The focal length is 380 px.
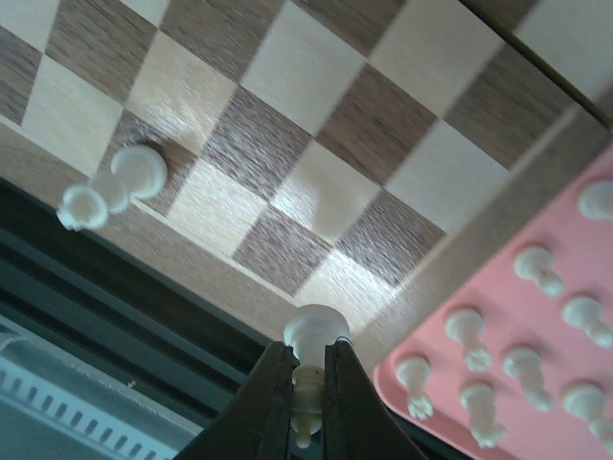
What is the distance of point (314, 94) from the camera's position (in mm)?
124

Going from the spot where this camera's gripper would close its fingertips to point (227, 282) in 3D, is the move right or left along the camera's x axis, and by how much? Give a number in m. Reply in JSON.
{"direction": "left", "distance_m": 0.035}

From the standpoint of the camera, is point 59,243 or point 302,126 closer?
point 302,126

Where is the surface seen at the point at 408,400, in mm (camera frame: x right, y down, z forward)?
(48, 80, 175)

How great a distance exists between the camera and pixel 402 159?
0.130 metres

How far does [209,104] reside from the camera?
0.422ft

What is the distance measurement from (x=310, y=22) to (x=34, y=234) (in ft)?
0.583

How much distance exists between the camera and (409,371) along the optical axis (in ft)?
0.618

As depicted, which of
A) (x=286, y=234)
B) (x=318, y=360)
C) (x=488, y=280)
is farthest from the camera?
(x=488, y=280)

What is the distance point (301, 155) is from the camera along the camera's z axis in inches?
5.24

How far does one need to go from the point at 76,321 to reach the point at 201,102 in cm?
15.9

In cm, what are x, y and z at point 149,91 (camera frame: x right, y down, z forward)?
(-5.4, -4.8, 12.9)

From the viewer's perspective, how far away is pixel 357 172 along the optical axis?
5.26 inches

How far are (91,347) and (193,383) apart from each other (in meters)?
0.064

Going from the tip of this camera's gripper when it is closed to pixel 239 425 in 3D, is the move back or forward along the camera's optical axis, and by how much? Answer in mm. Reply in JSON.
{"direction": "back", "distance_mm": 41}

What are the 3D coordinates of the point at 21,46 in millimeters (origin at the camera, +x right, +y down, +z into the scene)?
(-97, -62, 126)

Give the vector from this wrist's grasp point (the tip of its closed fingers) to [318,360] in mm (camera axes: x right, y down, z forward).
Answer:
(2, 0, 3)

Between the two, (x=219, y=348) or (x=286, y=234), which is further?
(x=219, y=348)

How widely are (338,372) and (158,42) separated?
0.115 m

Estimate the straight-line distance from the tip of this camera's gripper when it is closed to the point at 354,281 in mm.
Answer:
61

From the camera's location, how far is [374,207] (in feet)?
0.454

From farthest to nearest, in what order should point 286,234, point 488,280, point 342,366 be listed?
point 488,280
point 286,234
point 342,366

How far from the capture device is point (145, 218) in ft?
0.492

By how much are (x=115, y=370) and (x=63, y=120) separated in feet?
0.509

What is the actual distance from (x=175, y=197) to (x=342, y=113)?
7.1cm

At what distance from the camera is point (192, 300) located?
0.674ft

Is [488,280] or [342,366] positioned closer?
[342,366]
